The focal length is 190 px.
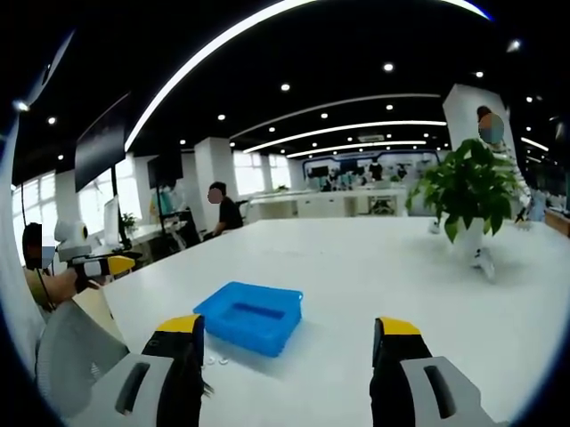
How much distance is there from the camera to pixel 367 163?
16.184ft

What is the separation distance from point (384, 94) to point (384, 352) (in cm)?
417.7

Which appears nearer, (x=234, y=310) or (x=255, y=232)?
(x=234, y=310)

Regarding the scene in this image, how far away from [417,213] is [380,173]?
3.594 metres

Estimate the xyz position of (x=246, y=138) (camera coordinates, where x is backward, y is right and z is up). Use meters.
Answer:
(-4.857, -1.174, 2.565)

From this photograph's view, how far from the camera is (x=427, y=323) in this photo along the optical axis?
227 millimetres

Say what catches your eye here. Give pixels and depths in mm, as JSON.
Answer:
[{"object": "container", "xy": [249, 316], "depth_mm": 340}]

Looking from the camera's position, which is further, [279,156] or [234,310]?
[279,156]

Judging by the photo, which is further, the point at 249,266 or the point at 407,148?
the point at 407,148

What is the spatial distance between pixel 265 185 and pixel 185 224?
372.9 centimetres

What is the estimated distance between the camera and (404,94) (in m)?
2.438

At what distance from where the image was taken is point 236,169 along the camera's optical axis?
5202 millimetres

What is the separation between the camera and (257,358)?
0.775 ft

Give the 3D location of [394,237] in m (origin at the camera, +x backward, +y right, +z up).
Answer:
(-0.672, 0.434, -0.037)

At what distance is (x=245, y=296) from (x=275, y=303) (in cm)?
7.3

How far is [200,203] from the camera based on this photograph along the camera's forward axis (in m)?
4.564

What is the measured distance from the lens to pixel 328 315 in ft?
1.052

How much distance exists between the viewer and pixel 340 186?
532.5cm
